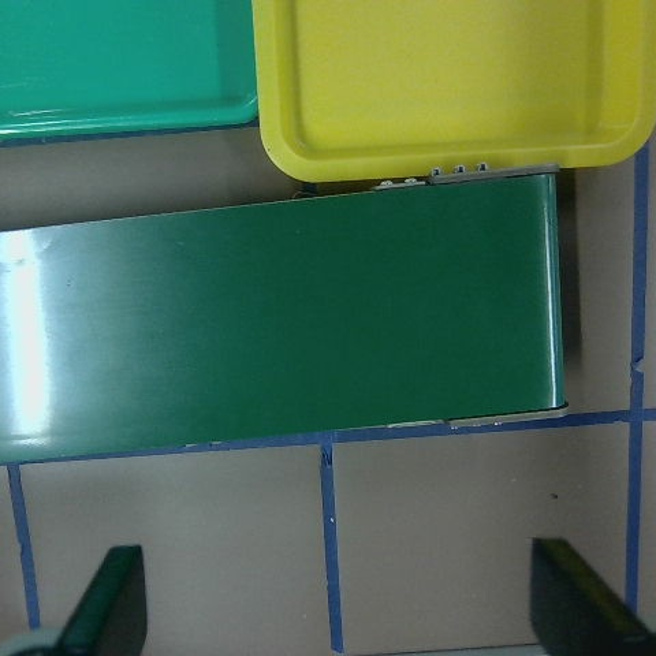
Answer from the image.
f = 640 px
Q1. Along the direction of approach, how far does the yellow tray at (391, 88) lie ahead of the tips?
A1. Roughly 31.1 centimeters

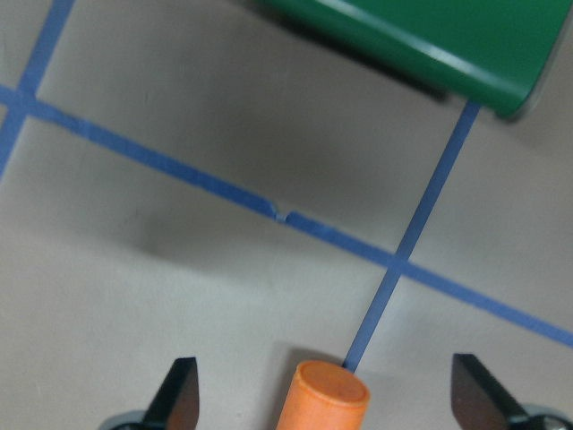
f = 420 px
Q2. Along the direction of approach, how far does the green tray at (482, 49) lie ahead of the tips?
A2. Roughly 3.3 centimeters

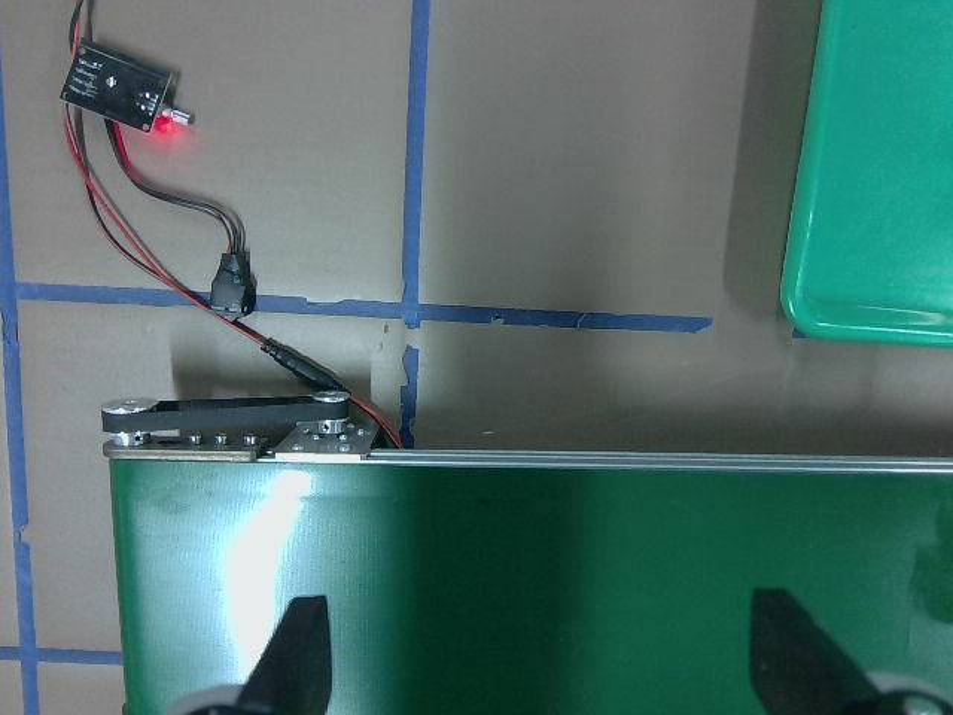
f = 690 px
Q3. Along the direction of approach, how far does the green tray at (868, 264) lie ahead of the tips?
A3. Roughly 27.6 centimeters

